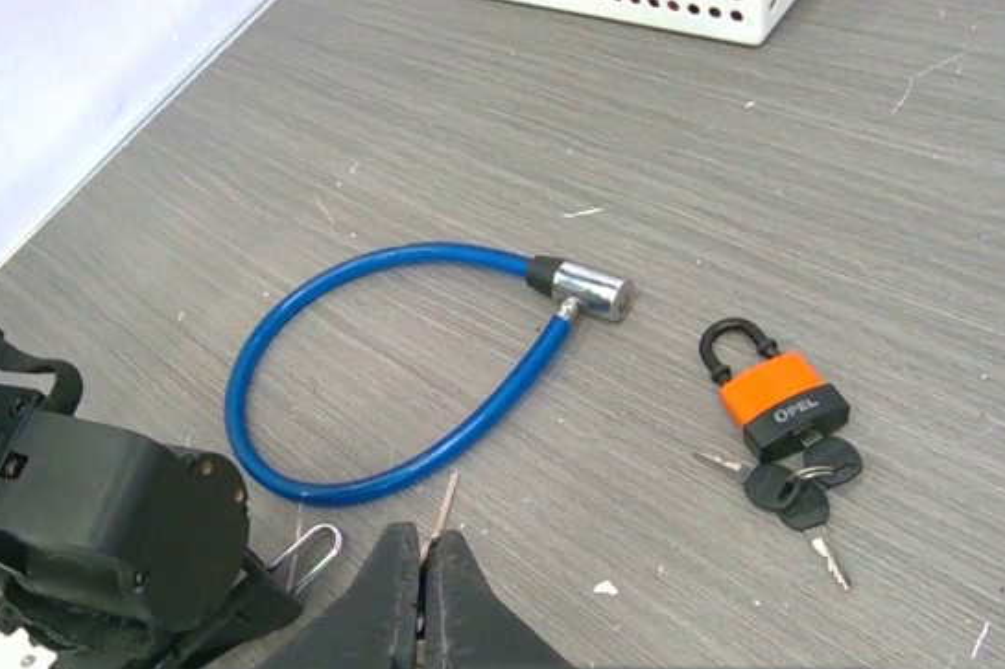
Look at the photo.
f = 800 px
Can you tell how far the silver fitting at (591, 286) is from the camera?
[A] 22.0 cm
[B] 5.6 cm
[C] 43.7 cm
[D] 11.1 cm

[C]

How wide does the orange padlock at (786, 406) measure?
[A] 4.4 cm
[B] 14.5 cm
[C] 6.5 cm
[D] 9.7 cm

[A]

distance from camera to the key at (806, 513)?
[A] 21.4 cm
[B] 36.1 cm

[B]

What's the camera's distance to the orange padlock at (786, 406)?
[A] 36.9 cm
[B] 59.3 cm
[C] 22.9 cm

[A]

